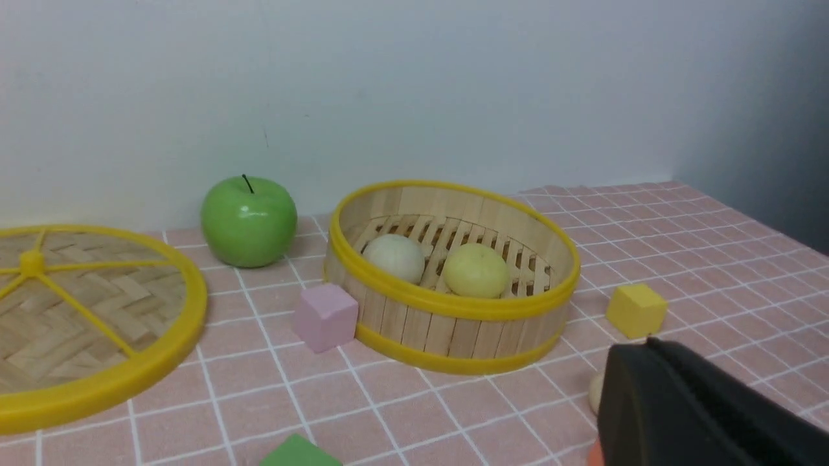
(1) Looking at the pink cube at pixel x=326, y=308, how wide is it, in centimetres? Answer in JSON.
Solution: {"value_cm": 5.2}
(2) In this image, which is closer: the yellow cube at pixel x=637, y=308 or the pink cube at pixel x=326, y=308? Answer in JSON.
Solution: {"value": "pink cube"}
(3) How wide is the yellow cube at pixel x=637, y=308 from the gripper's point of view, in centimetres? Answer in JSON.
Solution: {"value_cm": 5.0}
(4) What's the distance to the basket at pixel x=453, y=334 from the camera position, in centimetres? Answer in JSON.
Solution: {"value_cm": 42.3}
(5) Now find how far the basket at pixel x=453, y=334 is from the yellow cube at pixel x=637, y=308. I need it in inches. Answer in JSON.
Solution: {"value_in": 7.6}
